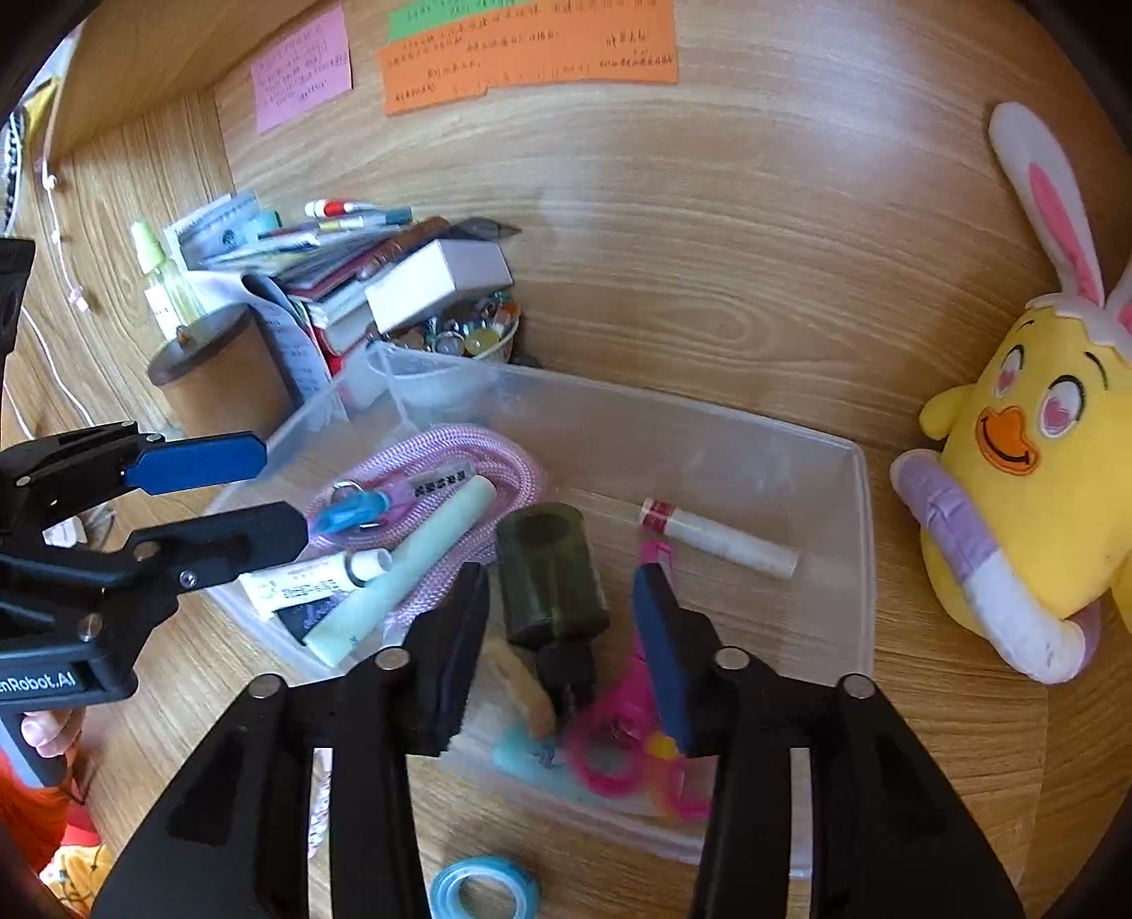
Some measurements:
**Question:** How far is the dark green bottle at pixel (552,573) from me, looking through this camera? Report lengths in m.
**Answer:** 0.161 metres

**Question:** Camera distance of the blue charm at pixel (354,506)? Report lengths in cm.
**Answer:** 16.4 centimetres

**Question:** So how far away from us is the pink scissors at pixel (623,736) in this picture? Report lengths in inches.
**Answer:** 5.5 inches

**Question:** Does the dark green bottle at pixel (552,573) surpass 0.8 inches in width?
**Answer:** yes

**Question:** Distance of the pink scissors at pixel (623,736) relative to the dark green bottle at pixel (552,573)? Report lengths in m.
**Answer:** 0.069 metres

